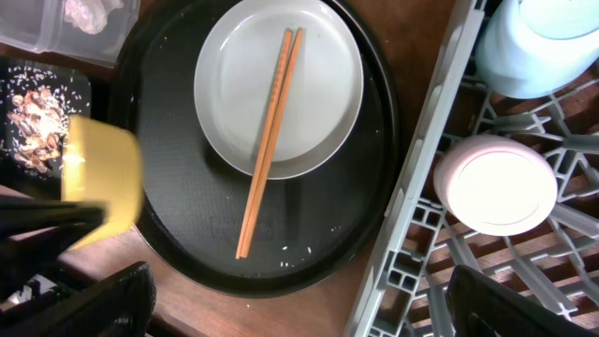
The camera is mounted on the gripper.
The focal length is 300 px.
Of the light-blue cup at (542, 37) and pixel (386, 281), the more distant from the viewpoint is pixel (386, 281).
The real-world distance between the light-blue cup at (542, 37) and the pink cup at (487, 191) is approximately 8.9cm.
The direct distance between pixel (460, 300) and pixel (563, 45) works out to 16.0cm.
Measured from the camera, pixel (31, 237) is 22.0cm away.
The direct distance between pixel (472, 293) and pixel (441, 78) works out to 16.3cm.
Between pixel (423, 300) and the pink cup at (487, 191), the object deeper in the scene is pixel (423, 300).
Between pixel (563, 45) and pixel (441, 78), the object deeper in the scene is pixel (441, 78).
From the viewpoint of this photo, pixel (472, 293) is 8.2cm away.
